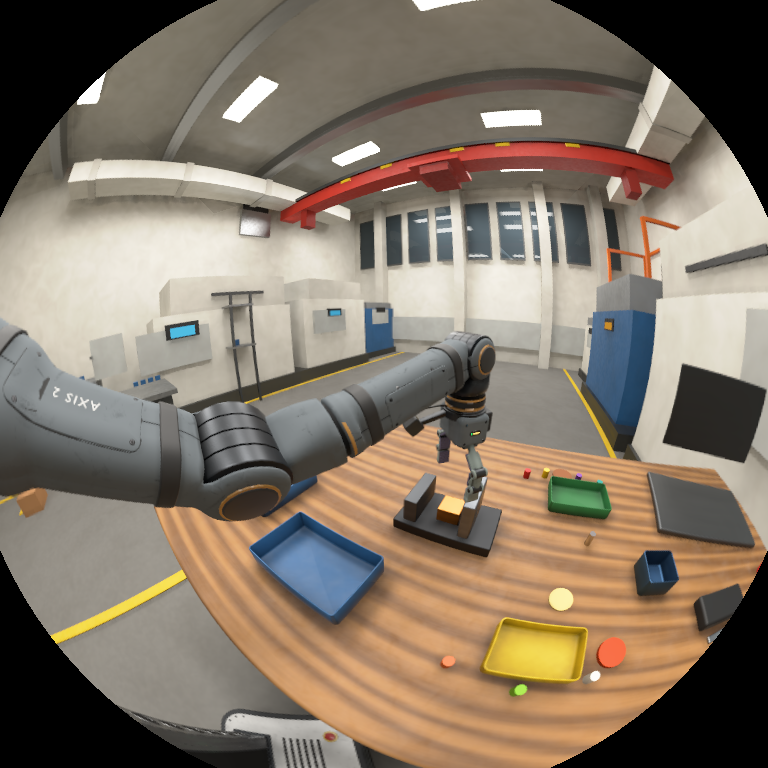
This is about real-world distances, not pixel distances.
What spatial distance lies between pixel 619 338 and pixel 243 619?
3875mm

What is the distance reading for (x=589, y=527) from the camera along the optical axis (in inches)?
15.35

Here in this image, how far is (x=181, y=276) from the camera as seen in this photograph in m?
3.807

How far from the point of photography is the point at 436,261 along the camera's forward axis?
7084mm

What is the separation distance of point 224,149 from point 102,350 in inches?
182.37

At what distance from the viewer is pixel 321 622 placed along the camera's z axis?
0.272 metres

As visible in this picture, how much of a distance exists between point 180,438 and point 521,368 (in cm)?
687.4

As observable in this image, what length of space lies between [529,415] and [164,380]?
190.84 inches

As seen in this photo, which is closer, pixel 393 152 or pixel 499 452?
pixel 499 452

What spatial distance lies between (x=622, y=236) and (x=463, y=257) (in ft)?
16.374

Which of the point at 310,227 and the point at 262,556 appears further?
the point at 310,227

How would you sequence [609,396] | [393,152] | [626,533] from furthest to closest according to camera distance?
[393,152] → [609,396] → [626,533]

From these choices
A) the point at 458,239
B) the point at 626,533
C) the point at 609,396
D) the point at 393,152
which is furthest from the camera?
the point at 458,239

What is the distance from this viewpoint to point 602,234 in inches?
155.35

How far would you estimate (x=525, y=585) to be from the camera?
0.307 meters

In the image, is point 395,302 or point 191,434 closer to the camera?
point 191,434

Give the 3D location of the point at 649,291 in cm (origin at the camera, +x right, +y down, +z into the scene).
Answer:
(314.5, -109.6, 163.3)

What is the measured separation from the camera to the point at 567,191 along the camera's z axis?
14.023ft

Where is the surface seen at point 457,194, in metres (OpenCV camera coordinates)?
(2.156, -5.558, 5.721)

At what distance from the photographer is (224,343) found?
3.463m

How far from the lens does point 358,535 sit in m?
0.479

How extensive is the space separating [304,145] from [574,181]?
21.946 feet

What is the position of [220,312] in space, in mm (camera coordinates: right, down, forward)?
(-2589, -1132, 3303)
